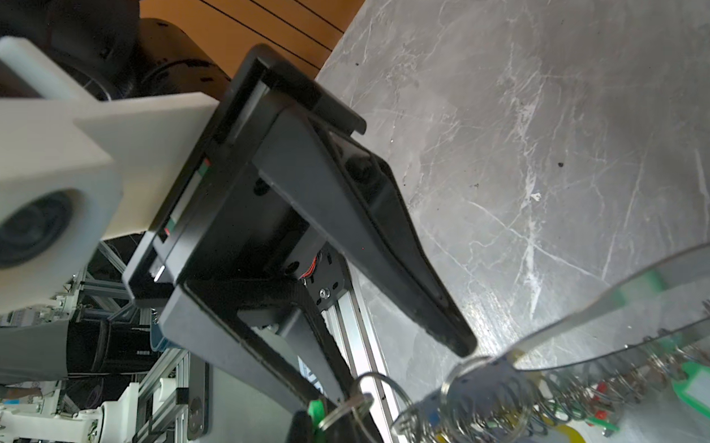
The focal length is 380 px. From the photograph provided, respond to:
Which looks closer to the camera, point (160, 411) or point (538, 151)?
point (538, 151)

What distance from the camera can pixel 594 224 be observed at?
0.27 metres

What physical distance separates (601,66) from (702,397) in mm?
204

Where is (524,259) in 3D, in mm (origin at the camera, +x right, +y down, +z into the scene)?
(126, 26, 302)

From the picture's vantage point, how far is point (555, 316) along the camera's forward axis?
278mm

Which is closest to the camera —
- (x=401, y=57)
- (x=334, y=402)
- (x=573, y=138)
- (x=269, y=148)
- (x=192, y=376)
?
(x=269, y=148)

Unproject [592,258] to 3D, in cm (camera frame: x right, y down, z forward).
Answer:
(15.6, 2.3, 26.9)

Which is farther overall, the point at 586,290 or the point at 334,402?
the point at 586,290

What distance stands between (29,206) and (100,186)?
1.2 cm

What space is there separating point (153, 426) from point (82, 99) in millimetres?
889

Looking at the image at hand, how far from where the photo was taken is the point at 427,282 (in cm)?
11.8

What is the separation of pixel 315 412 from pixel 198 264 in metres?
0.06

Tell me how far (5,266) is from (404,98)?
421mm

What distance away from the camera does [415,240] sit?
13.3cm

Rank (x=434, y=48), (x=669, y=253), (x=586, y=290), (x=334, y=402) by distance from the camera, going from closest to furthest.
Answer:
(x=334, y=402) < (x=669, y=253) < (x=586, y=290) < (x=434, y=48)

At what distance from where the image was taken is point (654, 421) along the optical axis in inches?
9.05

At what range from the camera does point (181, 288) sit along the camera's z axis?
0.401 ft

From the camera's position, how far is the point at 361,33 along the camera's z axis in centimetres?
53.9

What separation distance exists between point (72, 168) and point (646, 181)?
0.30 m

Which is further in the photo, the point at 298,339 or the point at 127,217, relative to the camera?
the point at 298,339

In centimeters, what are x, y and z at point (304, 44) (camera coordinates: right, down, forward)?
(-8.9, -28.4, 64.1)

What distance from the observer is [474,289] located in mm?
328

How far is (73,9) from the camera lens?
0.12 metres
